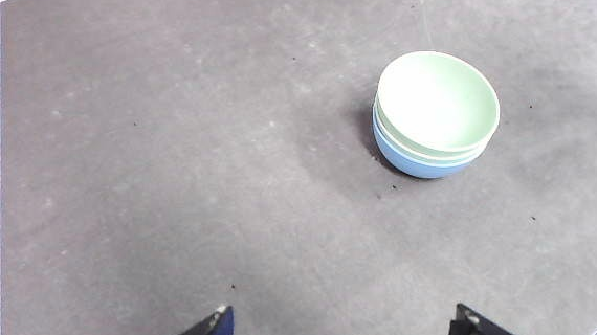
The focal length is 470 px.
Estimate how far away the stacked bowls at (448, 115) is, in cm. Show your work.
True size ~ 14.8 cm
Edges: (372, 115), (500, 115)
Size in pixels = 500 - 372 = 128 px
Depth = focal length * true size / size in pixels = 470 * 14.8 / 128 = 54.3 cm
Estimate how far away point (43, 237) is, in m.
0.471
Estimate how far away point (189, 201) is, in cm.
51.3
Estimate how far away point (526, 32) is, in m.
0.762
